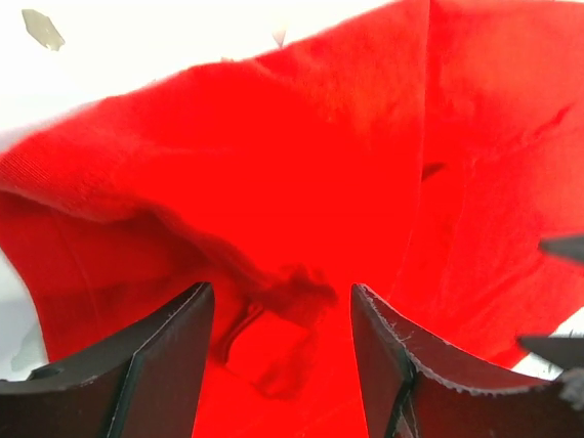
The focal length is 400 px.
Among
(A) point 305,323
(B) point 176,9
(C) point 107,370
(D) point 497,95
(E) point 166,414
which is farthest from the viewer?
(D) point 497,95

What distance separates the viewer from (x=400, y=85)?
20.8 cm

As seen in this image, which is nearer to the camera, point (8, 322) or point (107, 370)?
point (107, 370)

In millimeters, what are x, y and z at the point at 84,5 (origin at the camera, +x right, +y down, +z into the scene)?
(-68, -70, 132)

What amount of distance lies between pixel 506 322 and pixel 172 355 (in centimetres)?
38.6

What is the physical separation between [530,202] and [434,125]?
182 millimetres

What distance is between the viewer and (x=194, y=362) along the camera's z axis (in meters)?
0.119

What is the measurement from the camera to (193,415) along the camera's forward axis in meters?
0.119

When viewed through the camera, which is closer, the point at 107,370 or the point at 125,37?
the point at 107,370

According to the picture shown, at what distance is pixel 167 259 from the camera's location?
0.162 metres

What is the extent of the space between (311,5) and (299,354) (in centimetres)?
17.5

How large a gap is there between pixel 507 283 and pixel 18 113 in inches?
15.45

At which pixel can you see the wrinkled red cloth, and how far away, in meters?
(307, 148), 0.183 meters

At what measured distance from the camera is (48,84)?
130 mm

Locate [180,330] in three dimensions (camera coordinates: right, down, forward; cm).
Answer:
(-2.9, 2.9, 10.6)

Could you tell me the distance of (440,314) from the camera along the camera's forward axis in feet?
1.005

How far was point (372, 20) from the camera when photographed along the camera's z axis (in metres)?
0.193

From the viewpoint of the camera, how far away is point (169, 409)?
9.7 centimetres
